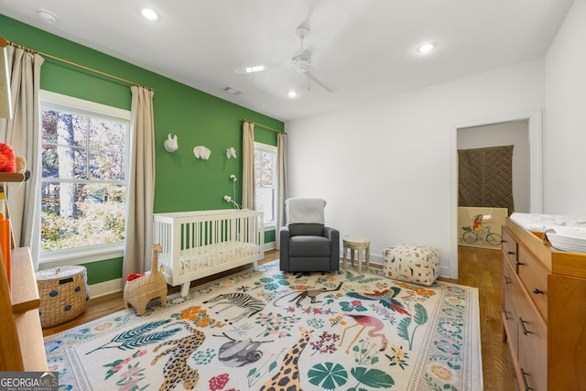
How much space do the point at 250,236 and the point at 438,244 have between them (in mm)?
2572

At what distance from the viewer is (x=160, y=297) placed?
235 cm

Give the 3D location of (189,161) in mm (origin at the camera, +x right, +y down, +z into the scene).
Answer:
(-1440, -469, 3307)

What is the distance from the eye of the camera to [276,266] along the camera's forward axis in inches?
141

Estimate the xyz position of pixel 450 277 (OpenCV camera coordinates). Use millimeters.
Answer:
(2057, 1080, 3127)

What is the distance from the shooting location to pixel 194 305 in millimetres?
2355

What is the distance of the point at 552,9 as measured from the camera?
6.16 ft

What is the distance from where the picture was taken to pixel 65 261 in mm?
2342

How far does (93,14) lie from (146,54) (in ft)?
1.90

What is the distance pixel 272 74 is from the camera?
9.64ft

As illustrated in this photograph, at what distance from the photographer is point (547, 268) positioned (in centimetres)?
80

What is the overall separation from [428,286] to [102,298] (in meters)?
3.61

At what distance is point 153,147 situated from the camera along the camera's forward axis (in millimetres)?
2801

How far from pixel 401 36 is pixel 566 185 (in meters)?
1.89

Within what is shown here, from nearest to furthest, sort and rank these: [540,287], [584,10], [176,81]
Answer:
1. [540,287]
2. [584,10]
3. [176,81]

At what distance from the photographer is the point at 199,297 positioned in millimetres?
2529

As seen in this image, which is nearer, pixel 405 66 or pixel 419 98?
pixel 405 66

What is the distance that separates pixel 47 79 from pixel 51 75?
0.18 ft

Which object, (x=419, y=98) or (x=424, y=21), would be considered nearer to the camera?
(x=424, y=21)

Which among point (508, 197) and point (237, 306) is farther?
point (508, 197)

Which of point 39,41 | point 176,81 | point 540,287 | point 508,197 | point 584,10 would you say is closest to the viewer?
point 540,287

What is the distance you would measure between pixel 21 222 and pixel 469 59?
15.1ft

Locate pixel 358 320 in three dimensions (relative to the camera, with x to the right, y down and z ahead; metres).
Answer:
(0.57, 1.09, 2.10)
